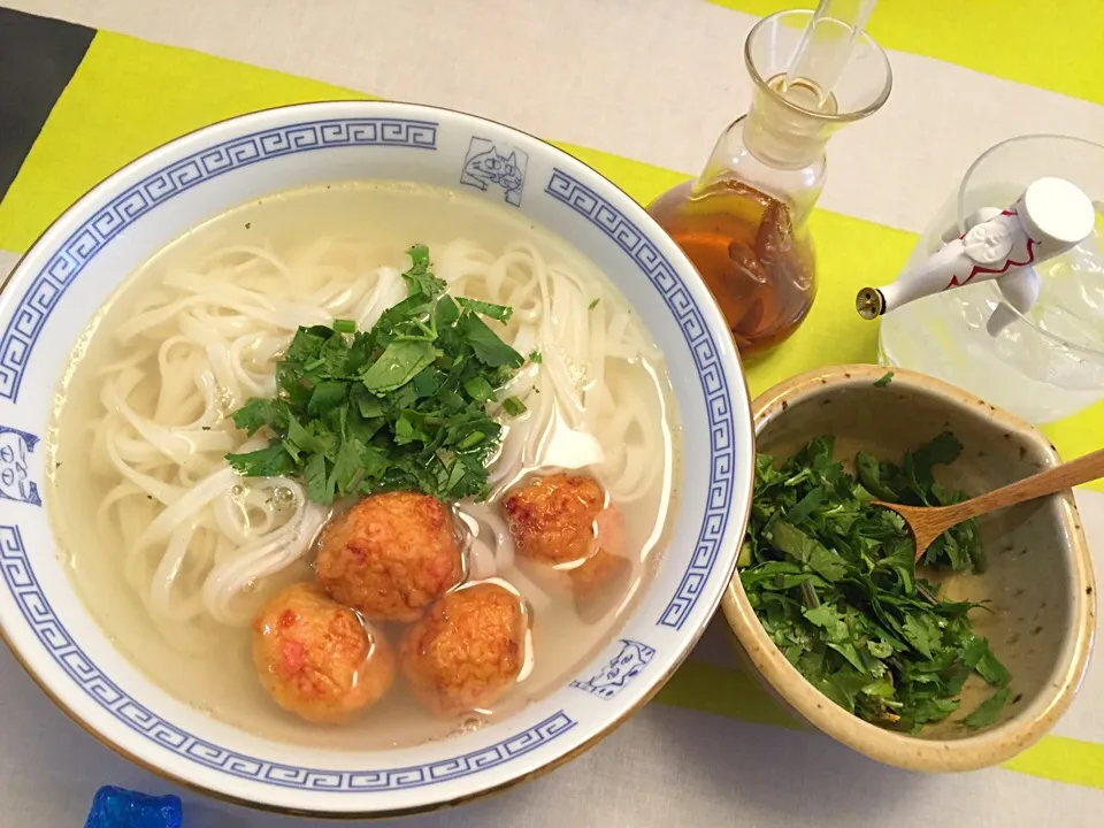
the chopped cilantro garnish at <388, 398> range from camera (cm) = 33.5
point-to-point distance pixel <559, 105>–the glass carafe at <768, 183> (cm) = 10.5
3D distance between the chopped cilantro garnish at <388, 398> and the speckled ceramic bowl at <1009, 583> (cm) = 18.9
the fried meatball at <390, 556> distance from viewpoint (cm) = 31.4
estimated depth of pixel <876, 232> (cm) = 43.6
further back: pixel <282, 694> or the glass carafe = glass carafe
estimated depth of the speckled ceramic bowl at <1009, 583> (cm) = 36.1
depth of pixel <467, 671> (cm) = 30.8
